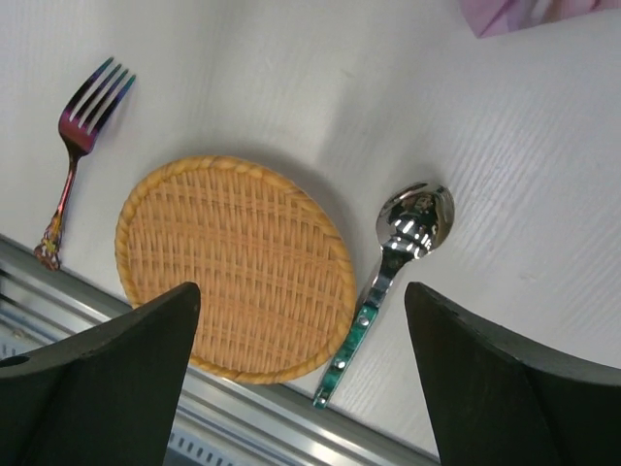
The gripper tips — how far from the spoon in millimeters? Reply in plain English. Around 98mm, I'd say.
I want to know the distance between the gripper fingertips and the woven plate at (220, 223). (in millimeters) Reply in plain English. The woven plate is 131mm away.
